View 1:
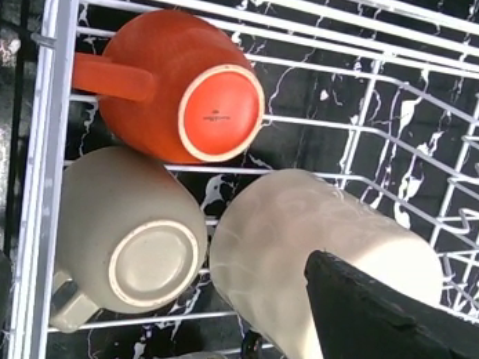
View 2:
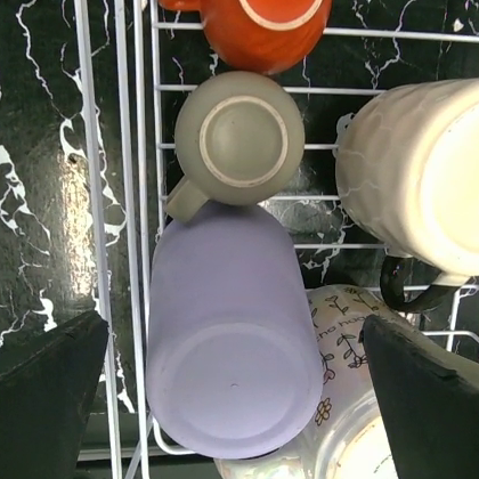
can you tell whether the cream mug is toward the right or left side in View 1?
left
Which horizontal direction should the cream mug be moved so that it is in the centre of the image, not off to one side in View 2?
left
